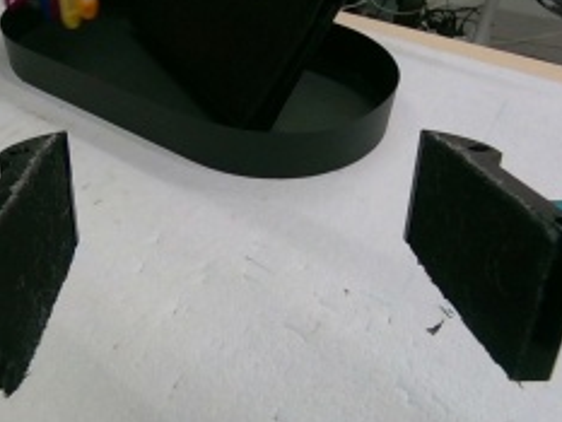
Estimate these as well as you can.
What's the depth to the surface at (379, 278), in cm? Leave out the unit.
23.9
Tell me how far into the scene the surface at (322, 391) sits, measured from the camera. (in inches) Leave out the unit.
7.7
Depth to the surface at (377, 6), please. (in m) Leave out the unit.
1.725
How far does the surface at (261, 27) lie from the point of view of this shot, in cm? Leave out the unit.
30.1
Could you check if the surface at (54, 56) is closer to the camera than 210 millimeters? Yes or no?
No.
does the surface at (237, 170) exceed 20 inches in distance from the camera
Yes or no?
No.
